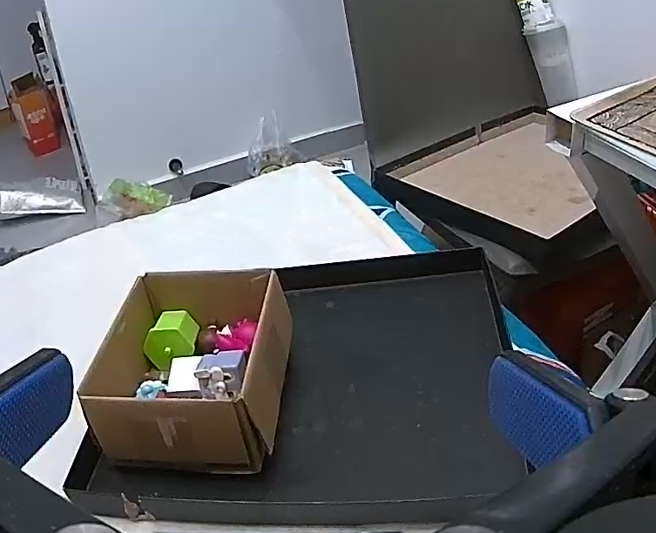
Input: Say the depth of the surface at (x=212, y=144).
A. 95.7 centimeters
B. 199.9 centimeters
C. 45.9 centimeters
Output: B.
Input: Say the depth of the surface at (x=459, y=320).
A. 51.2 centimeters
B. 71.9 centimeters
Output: B.
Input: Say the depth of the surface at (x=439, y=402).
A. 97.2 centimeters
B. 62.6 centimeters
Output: B.
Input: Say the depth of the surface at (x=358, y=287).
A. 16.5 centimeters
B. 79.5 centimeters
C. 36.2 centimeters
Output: B.
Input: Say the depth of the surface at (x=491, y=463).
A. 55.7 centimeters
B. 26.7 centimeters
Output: A.
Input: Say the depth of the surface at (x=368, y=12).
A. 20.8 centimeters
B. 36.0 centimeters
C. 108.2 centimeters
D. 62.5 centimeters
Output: C.
